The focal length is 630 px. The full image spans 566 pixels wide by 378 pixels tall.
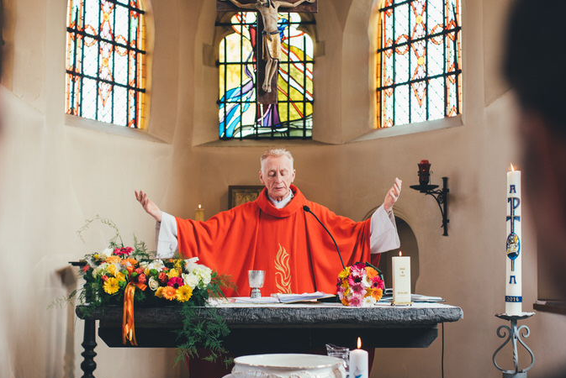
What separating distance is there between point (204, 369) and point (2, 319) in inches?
75.6

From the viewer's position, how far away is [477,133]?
6.19 metres

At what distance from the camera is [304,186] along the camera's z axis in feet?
24.4

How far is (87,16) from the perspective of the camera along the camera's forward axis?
270 inches

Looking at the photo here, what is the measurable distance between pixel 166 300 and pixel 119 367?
12.3 ft

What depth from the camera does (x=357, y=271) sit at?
3197mm

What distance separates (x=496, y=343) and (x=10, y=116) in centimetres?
468

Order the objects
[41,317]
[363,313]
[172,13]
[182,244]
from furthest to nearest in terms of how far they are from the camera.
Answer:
1. [172,13]
2. [41,317]
3. [182,244]
4. [363,313]

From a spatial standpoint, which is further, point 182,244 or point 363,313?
point 182,244

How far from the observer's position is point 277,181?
4717 millimetres

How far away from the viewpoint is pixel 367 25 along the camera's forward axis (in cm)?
759

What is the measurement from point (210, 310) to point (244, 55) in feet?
17.4

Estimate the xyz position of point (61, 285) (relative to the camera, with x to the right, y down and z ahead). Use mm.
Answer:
(-2106, 916, 5907)

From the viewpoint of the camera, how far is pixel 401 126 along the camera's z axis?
7073 millimetres

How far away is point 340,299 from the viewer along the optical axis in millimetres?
3337

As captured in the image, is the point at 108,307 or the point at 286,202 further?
the point at 286,202

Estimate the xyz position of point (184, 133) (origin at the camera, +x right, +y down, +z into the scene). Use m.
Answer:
(-1.17, -0.66, 7.46)

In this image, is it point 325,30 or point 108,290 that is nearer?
point 108,290

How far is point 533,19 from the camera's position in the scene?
0.51m

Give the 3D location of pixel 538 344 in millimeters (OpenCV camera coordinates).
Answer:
(2089, 1277, 5165)

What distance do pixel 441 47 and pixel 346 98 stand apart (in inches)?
47.1

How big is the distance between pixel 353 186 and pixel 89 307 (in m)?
4.47

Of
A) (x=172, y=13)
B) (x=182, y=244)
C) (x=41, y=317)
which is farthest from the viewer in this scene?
(x=172, y=13)
